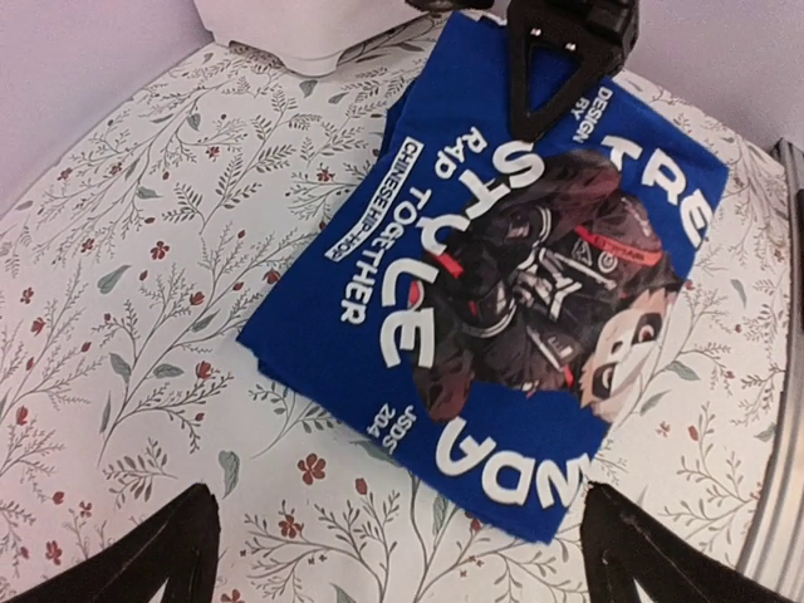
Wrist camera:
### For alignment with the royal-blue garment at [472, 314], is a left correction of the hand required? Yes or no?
No

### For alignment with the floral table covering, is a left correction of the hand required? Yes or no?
Yes

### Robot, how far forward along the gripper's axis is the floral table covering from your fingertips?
220 millimeters

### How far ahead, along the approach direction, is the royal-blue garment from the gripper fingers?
134 millimeters

